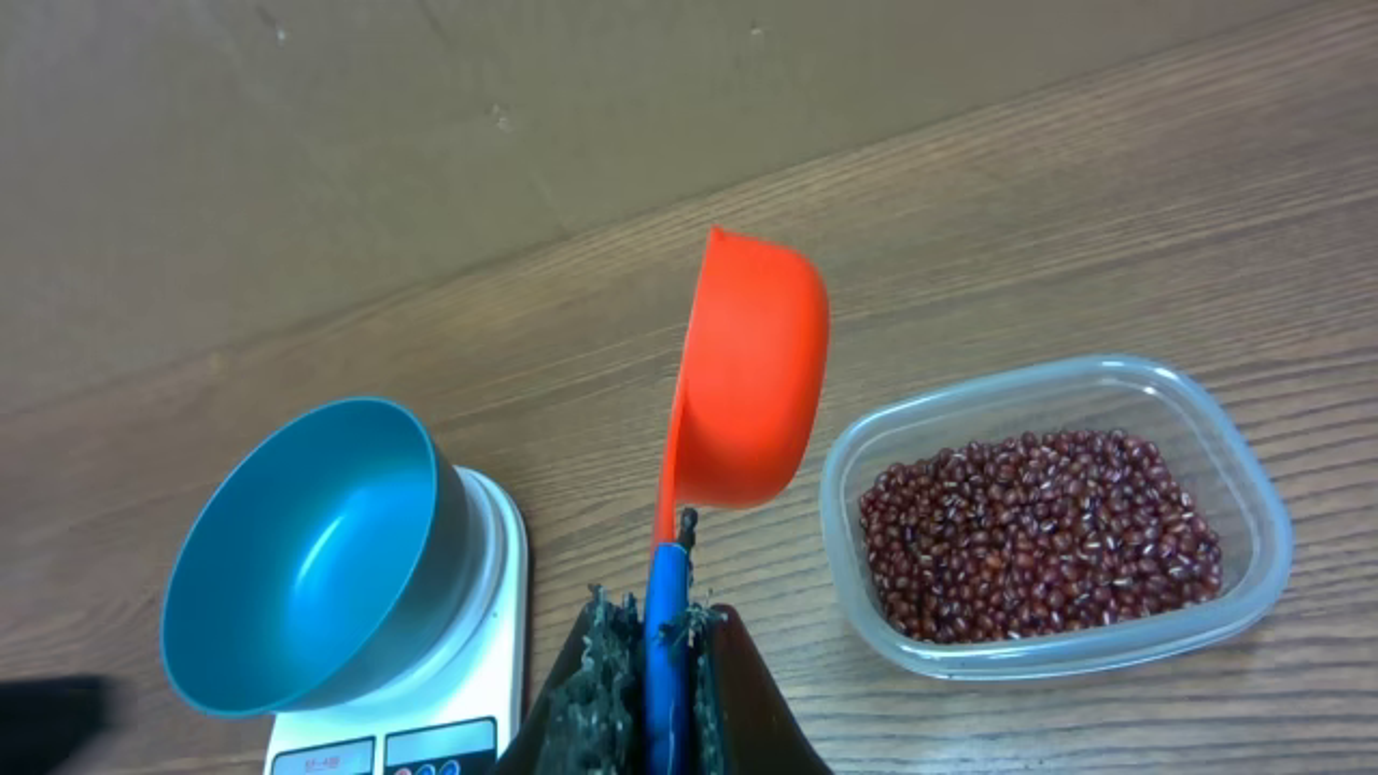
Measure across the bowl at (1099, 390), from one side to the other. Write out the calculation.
Physical size ≈ 12.2 cm
Opposite edges: (1022, 368), (1086, 669)
Apparent size = √((1086 − 1022)² + (669 − 368)²) = 308 px
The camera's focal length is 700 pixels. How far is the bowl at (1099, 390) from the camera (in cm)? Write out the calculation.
Depth = focal length × physical size / apparent size = 700 × 12.2 / 308 = 27.7 cm
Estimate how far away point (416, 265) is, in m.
0.606
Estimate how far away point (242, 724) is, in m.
0.428
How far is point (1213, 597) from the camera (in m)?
0.260
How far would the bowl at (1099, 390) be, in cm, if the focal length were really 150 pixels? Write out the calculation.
Depth = focal length × physical size / apparent size = 150 × 12.2 / 308 = 5.9 cm
